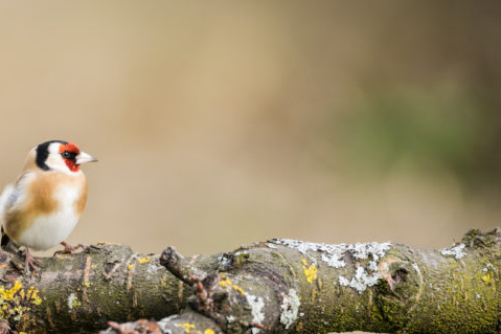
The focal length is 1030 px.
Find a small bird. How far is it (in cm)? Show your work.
Pixel: (45, 199)
Edges: (25, 269), (70, 142)
Size in the image = √((70 - 25)² + (269 - 142)²) = 135 px
True size ≈ 7.0 cm
Depth = focal length × true size / size in the image = 1030 × 7.0 / 135 = 53.4 cm
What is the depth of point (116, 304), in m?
0.45
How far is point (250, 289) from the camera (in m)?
0.42
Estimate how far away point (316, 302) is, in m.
0.45
